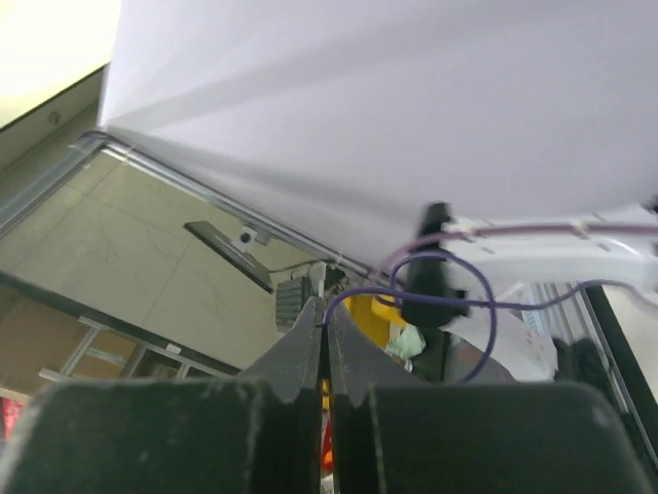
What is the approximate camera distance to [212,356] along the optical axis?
2660 mm

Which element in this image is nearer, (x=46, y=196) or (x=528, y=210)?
(x=46, y=196)

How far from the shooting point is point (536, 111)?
638mm

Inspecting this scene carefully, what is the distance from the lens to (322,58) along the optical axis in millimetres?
627

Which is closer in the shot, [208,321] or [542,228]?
[542,228]

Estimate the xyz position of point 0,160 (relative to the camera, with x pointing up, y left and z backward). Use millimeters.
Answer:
(592, 2109, -2542)

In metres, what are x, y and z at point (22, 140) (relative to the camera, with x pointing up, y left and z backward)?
(0.749, 2.061, -2.657)

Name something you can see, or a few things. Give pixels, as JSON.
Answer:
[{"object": "cable", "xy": [370, 290]}]

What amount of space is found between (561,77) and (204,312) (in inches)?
101.69

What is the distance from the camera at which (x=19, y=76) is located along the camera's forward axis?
2644 millimetres

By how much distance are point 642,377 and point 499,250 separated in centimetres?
39.7

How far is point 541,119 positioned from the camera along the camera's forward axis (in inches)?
25.44

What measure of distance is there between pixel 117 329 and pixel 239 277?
2.959 ft

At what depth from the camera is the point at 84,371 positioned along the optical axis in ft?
7.511

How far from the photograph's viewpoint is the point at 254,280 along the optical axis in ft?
2.523

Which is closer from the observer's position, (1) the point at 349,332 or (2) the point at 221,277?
(1) the point at 349,332

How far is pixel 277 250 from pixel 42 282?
210.8 cm

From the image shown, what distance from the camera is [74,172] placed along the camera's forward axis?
71.2 cm
